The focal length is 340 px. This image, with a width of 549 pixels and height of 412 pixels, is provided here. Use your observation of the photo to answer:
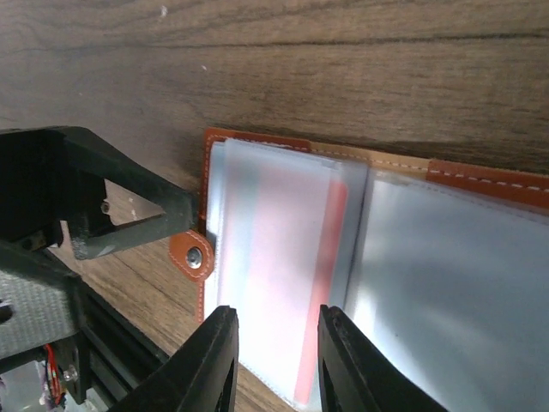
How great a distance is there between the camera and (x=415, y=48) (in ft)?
0.313

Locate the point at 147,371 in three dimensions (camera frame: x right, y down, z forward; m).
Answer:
(-0.089, 0.117, 0.235)

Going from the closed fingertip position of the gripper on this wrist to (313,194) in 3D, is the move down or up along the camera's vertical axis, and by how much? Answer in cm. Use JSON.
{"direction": "up", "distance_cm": 3.8}

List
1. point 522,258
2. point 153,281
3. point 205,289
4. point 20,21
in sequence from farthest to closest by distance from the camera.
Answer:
point 20,21, point 153,281, point 205,289, point 522,258

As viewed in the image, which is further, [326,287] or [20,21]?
[20,21]

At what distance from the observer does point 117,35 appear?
0.196m

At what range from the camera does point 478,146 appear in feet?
0.292

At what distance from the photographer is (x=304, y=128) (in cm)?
12.3

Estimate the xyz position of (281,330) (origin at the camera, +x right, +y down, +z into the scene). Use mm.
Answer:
(3, 47, 126)

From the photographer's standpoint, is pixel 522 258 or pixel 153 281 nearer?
pixel 522 258

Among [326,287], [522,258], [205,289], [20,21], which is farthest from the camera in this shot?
[20,21]

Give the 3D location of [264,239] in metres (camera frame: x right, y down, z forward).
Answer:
(-0.003, 0.012, 0.126)

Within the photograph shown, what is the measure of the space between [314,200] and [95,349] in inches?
10.81

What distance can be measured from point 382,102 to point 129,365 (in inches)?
9.91

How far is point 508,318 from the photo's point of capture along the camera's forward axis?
7.9 cm

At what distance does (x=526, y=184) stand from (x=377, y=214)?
3.7 centimetres

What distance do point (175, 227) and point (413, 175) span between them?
100 millimetres

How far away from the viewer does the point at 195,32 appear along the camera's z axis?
153 millimetres

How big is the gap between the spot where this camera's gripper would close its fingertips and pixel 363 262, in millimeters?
33

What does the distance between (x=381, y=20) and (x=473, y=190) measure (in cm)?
5.8

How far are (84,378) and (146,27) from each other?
0.294 metres

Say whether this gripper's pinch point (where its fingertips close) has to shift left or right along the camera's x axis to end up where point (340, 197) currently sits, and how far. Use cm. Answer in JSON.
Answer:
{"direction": "right", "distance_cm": 1.9}

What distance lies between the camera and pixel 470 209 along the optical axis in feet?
0.272

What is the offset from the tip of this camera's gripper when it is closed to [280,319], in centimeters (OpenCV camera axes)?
(0.1, 0.8, 3.1)

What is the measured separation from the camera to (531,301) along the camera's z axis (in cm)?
7.6

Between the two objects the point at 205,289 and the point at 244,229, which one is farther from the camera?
the point at 205,289

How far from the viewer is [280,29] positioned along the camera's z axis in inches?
4.85
